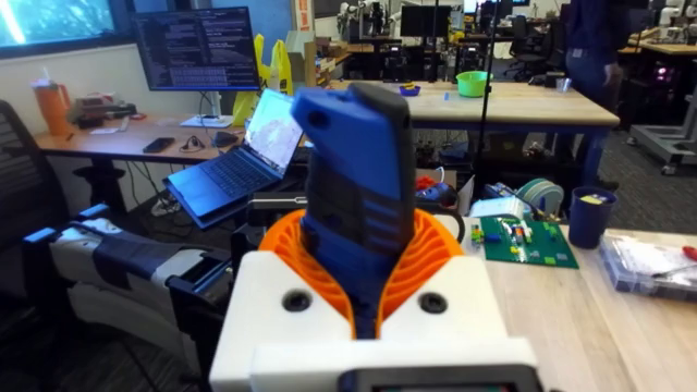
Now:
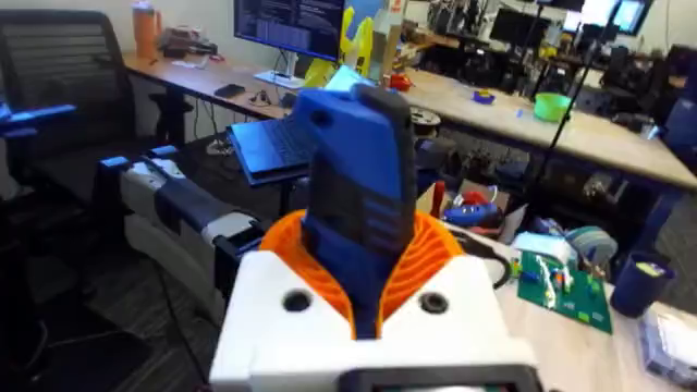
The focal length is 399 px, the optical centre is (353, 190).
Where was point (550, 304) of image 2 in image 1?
[517, 258]
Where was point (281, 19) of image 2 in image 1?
[193, 62]
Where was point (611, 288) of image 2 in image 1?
[566, 227]
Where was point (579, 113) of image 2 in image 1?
[498, 83]
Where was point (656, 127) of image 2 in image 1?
[568, 79]
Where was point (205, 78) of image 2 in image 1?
[130, 139]
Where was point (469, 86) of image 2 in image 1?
[394, 83]
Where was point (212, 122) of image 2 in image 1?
[150, 182]
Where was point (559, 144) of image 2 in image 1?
[488, 114]
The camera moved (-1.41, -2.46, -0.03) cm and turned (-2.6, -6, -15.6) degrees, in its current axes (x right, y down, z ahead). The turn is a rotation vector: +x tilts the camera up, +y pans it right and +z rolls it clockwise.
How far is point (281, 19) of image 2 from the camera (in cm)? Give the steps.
Match in image 1: (193, 62)
Lens distortion: small
With the camera's turn undone = (193, 62) rotated by (2.6, 6, 15.6) degrees = (278, 14)
Disparity in y = 14 - 19 = -5 px, too small to triangulate
Depth ~ 193.0 cm
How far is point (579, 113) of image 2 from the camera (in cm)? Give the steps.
Match in image 1: (498, 83)
Lens distortion: small
With the camera's turn undone = (498, 83) rotated by (2.6, 6, 15.6) degrees = (577, 109)
Disparity in y = 109 - 113 = -4 px, too small to triangulate
Depth ~ 266.2 cm
